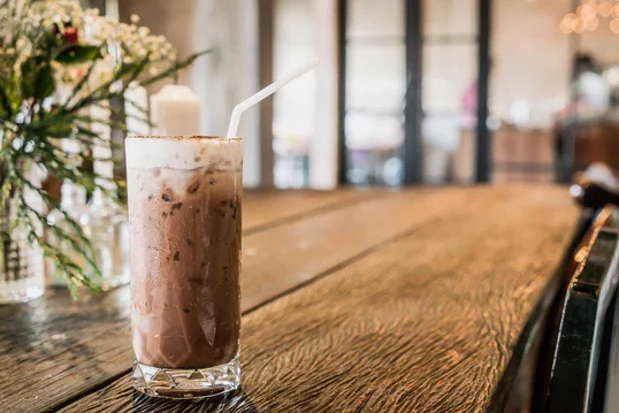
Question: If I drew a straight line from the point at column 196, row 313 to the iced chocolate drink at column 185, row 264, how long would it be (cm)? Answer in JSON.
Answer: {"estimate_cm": 2.9}

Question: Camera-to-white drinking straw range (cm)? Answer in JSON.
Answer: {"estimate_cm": 67.2}

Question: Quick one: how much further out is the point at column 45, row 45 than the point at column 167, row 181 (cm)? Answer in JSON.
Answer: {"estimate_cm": 13.6}

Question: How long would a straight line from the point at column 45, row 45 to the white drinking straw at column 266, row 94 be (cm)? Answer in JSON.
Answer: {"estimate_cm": 20.7}

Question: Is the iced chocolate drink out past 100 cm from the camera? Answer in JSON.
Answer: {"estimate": false}

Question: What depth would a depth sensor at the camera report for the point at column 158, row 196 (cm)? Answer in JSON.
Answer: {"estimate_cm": 66.3}

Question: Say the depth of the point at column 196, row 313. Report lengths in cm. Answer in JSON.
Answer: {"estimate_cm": 66.7}

